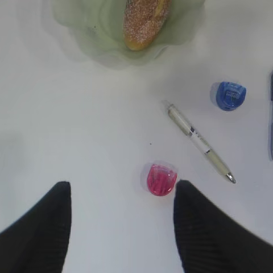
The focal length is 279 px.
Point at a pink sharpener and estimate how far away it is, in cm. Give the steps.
Position in the image: (162, 179)
Endpoints: (156, 195), (166, 166)
Size in the image = √((166 − 156)² + (195 − 166)²) = 31 px
Physical size ≈ 4.3 cm
Depth = focal length × physical size / size in the image = 279 × 4.3 / 31 = 38.7 cm
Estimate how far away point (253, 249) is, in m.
0.071
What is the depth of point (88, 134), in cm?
41.4
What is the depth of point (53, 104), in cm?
42.6
